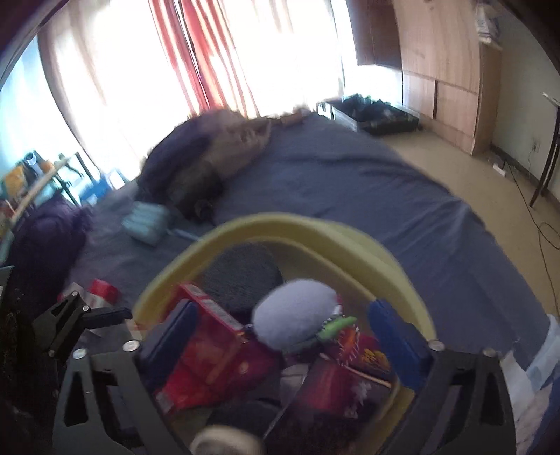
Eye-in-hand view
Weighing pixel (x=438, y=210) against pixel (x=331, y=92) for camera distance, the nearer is pixel (x=438, y=210).
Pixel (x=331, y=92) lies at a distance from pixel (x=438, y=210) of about 173.4 centimeters.
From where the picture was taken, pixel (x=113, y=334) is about 23.0 centimeters away.
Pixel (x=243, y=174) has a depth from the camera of 36.0 centimeters.
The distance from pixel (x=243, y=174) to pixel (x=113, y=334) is 34.5 centimeters.
